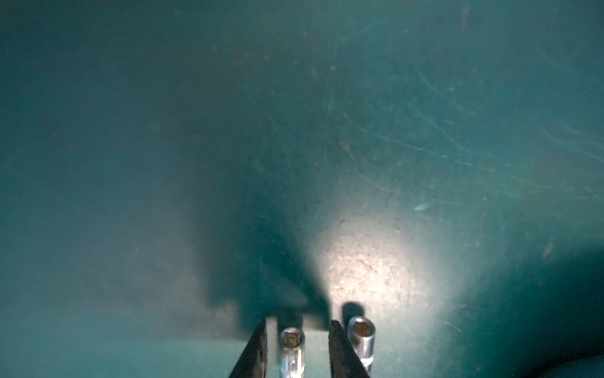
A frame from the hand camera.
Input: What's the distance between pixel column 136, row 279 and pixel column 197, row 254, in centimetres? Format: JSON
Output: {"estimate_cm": 2.6}
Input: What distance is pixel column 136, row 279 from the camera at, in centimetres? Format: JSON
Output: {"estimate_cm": 8.1}
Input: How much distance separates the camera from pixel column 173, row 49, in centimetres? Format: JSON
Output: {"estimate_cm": 6.2}
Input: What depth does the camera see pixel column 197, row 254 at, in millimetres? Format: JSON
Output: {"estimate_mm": 81}
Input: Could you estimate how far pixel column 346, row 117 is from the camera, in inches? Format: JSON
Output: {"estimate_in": 2.8}
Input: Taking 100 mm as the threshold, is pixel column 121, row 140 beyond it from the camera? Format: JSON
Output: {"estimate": false}
